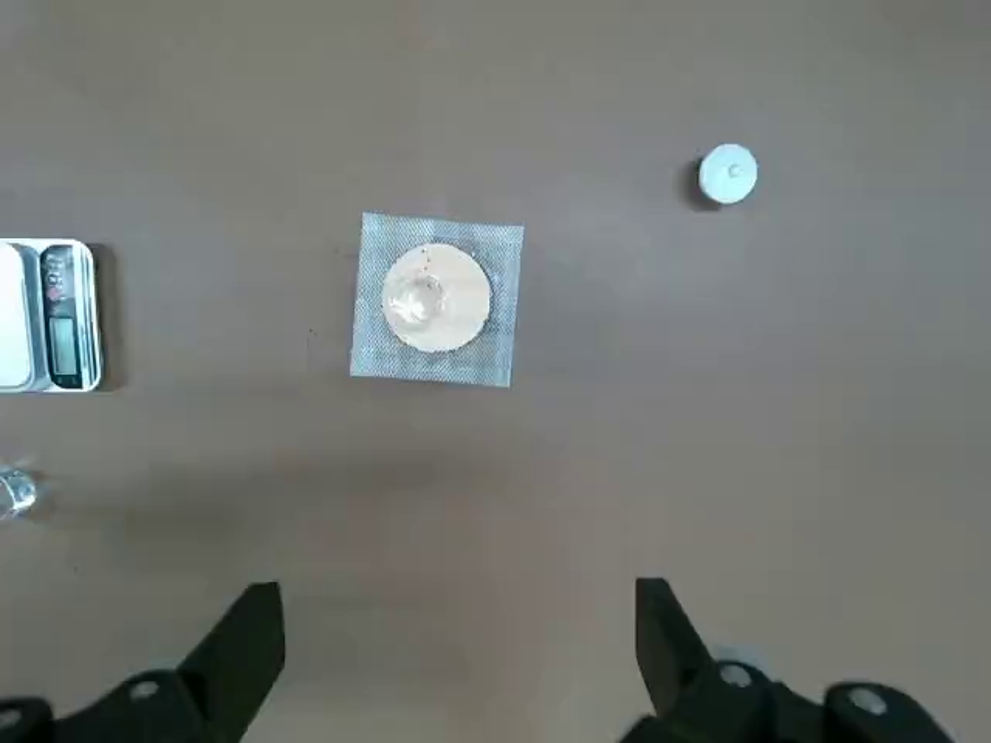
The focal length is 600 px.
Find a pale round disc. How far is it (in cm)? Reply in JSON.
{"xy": [435, 293], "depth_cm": 45.9}
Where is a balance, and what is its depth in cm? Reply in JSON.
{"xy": [50, 328], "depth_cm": 57.6}
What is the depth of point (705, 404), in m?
0.59
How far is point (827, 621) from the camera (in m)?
0.61
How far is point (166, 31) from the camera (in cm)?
56.4
